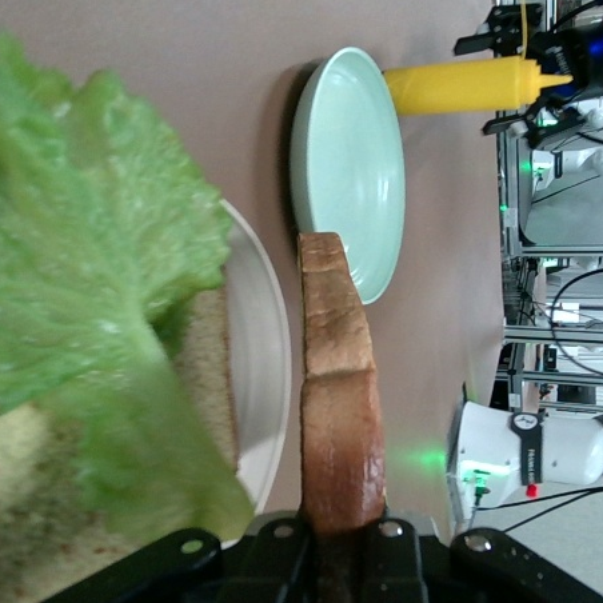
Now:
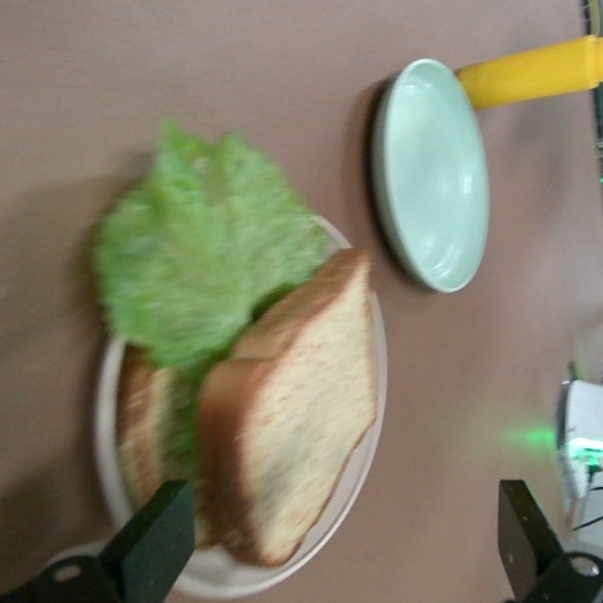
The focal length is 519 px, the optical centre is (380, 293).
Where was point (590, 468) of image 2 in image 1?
[477, 491]
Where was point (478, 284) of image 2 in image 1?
[387, 299]
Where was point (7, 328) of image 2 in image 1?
out of view
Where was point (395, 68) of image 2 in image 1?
[322, 53]
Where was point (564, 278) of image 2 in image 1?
[464, 299]
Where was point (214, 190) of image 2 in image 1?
[84, 147]
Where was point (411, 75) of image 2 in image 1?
[338, 63]
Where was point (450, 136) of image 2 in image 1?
[371, 138]
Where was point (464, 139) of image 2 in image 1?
[386, 143]
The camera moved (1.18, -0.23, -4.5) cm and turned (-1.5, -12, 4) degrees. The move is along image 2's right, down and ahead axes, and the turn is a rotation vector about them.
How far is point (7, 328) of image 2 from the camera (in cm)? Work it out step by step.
Same point in image 1: out of view, so can't triangulate
Depth ≈ 18.8 cm
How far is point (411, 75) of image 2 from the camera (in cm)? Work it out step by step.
Same point in image 1: (338, 63)
Lens distortion: small
Without the rotation = (338, 63) rotated by (1.5, 12, -4) degrees = (430, 46)
Shift in y = 46 − 75 = -29 px
Pixels from centre = 46 − 293 = -247 px
Depth = (focal length × move down − pixels from centre × move ahead) ÷ shift = (519 × (-0.23) − (-247) × (-4.5)) ÷ (-29) = (-119.37 − 1111.5) ÷ (-29) = -1230.87 ÷ (-29) = 42.4 cm
